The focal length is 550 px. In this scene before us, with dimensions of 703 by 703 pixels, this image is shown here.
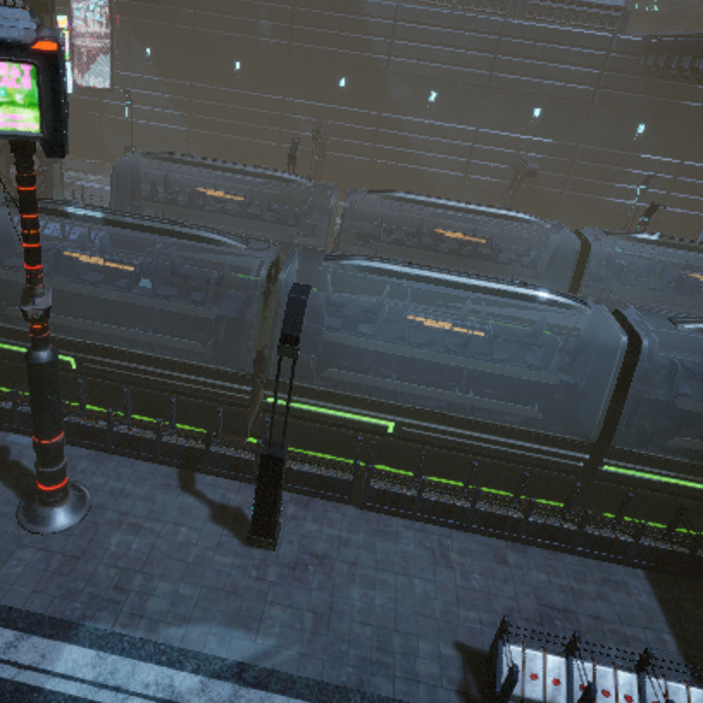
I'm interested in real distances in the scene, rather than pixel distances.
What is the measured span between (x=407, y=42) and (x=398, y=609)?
29.8 meters

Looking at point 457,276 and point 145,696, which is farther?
point 457,276

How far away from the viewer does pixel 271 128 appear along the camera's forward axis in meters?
33.3

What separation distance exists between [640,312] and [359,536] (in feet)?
49.9

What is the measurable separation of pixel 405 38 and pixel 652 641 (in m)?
30.1

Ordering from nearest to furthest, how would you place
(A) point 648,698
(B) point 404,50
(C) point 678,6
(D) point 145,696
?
(D) point 145,696
(A) point 648,698
(B) point 404,50
(C) point 678,6

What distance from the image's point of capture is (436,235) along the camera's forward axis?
1847 cm

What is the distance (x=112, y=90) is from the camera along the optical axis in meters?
32.4

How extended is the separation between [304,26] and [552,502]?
93.6ft

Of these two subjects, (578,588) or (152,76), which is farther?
(152,76)

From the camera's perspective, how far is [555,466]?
14188 mm

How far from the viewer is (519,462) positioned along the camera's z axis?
46.8ft

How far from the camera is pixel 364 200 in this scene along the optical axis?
1405 inches

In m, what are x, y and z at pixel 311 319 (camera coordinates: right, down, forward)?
(-1.12, -0.92, 14.49)

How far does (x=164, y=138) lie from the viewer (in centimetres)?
3435

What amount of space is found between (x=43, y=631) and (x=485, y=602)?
27.2ft

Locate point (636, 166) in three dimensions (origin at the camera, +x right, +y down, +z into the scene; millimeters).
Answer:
(16865, -11232, 32931)

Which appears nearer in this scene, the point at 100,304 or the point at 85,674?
the point at 85,674

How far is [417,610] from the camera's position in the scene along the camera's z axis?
11.6m

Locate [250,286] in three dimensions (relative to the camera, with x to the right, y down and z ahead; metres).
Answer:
(-3.75, -2.47, 19.85)

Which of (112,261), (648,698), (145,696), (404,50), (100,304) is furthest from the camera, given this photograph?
(404,50)

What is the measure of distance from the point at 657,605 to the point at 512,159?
26.9m

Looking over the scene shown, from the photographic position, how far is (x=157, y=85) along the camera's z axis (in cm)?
3249
